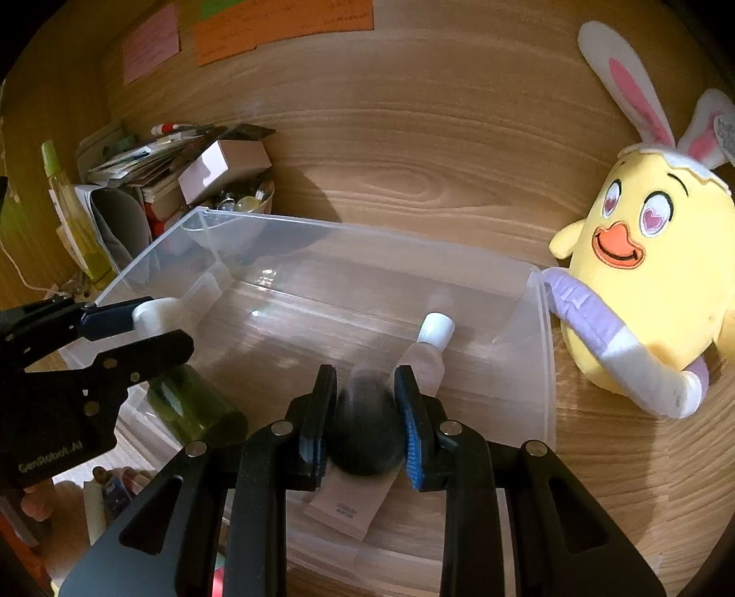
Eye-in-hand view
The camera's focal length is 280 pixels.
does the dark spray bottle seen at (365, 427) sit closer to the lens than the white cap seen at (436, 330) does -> Yep
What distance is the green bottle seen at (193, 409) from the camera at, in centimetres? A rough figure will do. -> 12
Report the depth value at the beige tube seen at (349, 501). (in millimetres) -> 118
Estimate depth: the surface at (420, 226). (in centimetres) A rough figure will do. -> 27
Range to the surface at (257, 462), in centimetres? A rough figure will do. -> 6
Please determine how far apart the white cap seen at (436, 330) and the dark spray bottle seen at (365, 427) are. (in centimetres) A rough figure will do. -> 10
